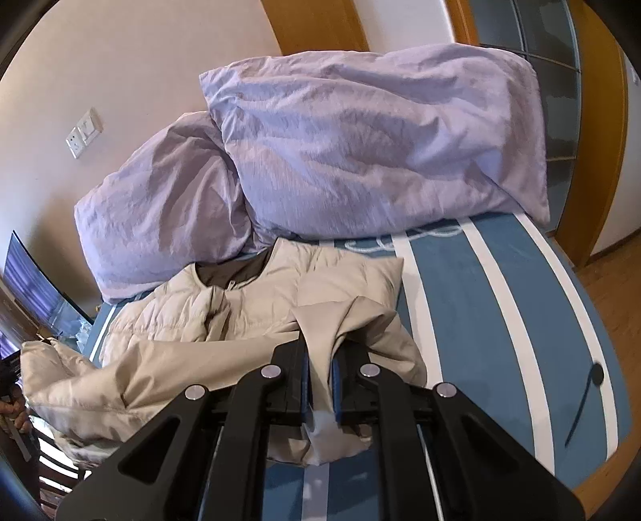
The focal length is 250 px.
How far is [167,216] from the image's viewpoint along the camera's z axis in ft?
1.415

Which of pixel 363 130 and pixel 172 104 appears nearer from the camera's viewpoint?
pixel 363 130

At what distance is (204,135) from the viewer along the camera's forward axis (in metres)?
0.403

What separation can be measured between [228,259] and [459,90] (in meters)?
0.550

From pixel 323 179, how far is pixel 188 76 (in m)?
0.377

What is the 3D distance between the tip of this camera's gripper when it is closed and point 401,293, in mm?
236

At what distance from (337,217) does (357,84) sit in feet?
0.726

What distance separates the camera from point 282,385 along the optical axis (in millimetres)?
76

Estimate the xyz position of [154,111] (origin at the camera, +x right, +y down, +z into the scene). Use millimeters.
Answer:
(-372, -336, 384)

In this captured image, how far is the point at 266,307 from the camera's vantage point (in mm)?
370

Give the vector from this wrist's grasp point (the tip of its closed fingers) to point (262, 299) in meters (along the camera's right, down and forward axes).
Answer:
(-0.094, 0.026, 0.257)

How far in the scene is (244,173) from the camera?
0.389 meters

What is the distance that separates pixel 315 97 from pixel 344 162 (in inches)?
4.41

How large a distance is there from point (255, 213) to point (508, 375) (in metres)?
0.491

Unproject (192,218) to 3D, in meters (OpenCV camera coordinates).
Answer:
(-0.256, -0.086, 0.443)

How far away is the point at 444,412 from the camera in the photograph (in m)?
0.056

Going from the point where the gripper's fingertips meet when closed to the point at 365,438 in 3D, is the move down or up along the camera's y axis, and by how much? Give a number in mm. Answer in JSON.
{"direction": "down", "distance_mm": 42}

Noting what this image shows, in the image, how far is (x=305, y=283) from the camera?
0.338 m

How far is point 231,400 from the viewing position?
0.063 metres

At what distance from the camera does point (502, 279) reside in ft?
0.952

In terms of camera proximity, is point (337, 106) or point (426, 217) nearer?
point (337, 106)

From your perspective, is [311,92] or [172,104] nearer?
[311,92]

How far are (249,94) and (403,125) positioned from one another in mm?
253

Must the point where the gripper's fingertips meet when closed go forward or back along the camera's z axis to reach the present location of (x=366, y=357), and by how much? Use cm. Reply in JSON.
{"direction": "back", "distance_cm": 3.9}

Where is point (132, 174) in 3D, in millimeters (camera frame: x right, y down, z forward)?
(-402, -184, 392)
